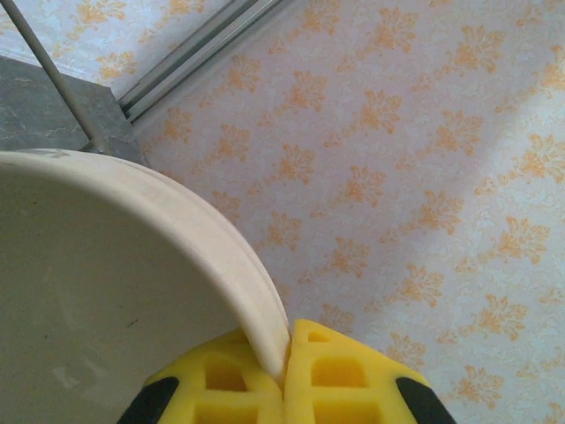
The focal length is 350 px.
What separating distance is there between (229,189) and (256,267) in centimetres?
41.5

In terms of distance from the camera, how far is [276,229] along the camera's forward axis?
0.478m

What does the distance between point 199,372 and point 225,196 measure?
1.440ft

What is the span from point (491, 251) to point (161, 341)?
0.395 meters

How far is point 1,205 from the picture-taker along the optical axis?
4.04 inches

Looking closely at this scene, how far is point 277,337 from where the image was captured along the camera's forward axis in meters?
0.071

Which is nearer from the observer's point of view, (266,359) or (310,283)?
(266,359)

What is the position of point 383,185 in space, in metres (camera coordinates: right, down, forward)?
(0.121, -0.029, 0.430)

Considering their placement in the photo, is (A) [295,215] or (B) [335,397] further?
(A) [295,215]

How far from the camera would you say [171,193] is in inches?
3.05

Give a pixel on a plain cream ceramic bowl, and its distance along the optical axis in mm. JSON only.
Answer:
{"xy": [106, 291], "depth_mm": 131}

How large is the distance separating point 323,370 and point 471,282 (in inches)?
15.96

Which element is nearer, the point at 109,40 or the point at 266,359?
the point at 266,359

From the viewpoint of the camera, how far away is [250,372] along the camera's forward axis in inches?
2.66

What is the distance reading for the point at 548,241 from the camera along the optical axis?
38.2 cm

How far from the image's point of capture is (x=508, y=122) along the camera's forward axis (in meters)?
0.382

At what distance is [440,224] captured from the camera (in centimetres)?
41.5

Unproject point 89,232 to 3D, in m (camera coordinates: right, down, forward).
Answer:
(-0.067, 0.008, 0.117)
